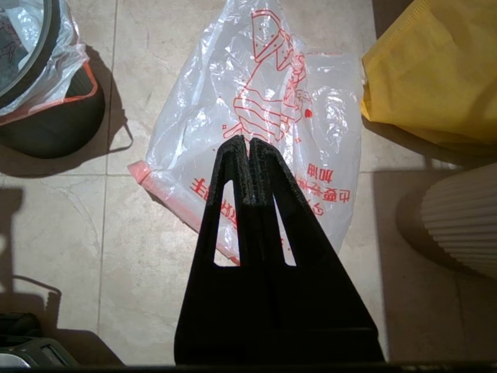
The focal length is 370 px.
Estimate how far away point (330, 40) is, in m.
0.72
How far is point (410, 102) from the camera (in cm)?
57.2
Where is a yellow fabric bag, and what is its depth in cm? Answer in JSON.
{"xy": [476, 62], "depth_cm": 46.8}
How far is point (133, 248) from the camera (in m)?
0.65
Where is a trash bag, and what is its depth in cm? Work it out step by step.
Location: (270, 91)
Opposite edges: (182, 68), (358, 163)
Size in pixels = √((358 - 182)² + (163 - 68)²) = 200 px
Actual size ≈ 32.7 cm
Depth = focal length · actual size / size in pixels = 370 · 32.7 / 200 = 60.5 cm
